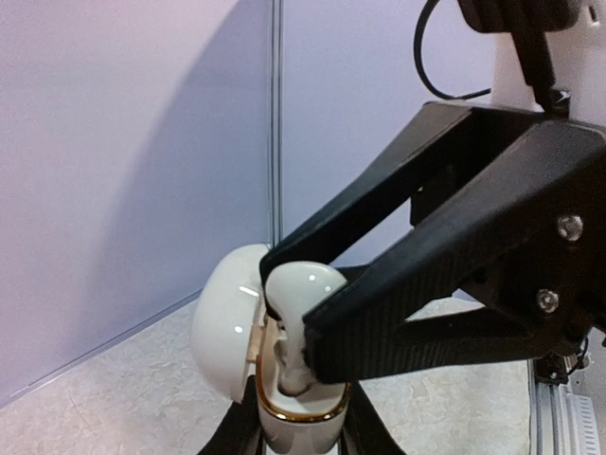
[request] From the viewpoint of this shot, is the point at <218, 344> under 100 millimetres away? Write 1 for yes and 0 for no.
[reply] 1
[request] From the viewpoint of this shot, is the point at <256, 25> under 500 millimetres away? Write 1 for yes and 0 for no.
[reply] 0
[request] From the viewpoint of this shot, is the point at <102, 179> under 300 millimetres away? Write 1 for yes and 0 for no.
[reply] 0
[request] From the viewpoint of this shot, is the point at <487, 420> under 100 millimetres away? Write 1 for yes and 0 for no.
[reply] 0
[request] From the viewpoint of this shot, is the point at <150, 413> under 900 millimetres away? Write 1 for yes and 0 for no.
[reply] 1
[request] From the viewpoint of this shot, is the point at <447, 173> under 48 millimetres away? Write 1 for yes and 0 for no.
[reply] 0
